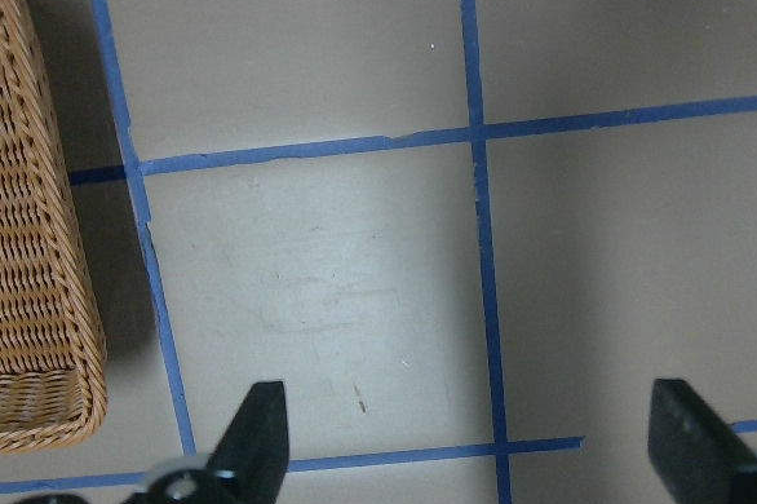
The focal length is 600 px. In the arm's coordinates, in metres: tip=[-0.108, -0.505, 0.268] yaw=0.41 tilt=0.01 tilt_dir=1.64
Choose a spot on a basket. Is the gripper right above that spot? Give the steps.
Basket: pixel (53, 349)
Going straight down, the gripper lands at: (447, 228)
Gap right in the image ≈ -0.281 m
Gap up in the image ≈ -0.080 m
Image right, in the arm's axes = (cos(yaw), sin(yaw)) = (cos(0.41), sin(0.41)) = (0.917, 0.399)
Image up, in the arm's axes = (-sin(yaw), cos(yaw)) = (-0.399, 0.917)
Move = gap right × image right + gap up × image up = -0.281 × (0.917, 0.399) + (-0.080) × (-0.399, 0.917) = (-0.226, -0.185) m
Goal = tip + move = (-0.108, -0.505) + (-0.226, -0.185) = (-0.334, -0.690) m
Distance to move = √((-0.226)² + (-0.185)²) = 0.292 m
Lined up (within 0.02 m)? 0.292 ≥ 0.02, so no
